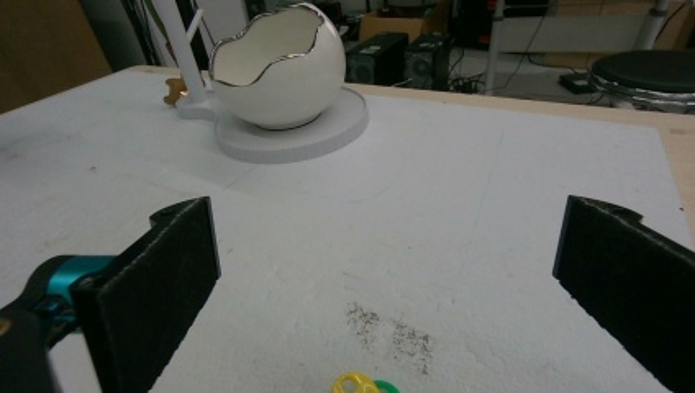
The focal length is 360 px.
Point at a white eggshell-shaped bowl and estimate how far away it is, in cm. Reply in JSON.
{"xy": [279, 64], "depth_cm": 29.4}
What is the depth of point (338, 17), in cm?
321.8
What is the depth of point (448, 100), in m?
0.416
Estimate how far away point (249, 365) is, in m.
0.179
